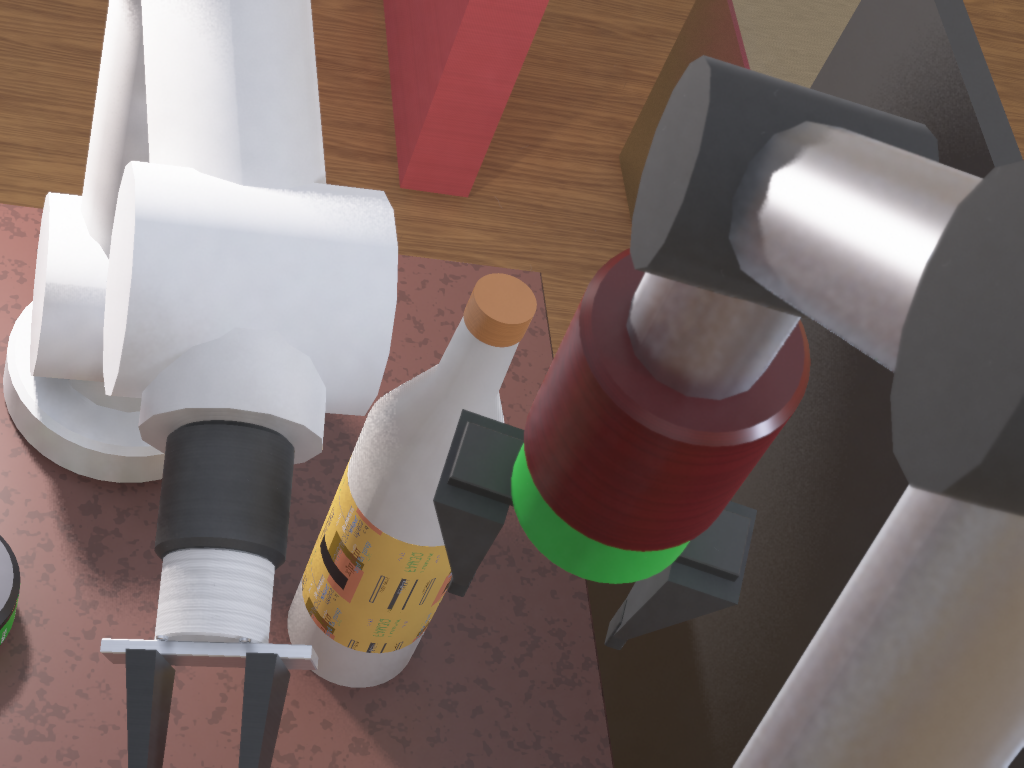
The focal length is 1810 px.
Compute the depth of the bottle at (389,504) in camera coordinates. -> about 89.5 cm
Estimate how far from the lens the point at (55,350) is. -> about 97.9 cm
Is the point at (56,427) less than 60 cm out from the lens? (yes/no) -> no
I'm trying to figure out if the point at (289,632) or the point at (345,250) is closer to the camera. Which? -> the point at (345,250)
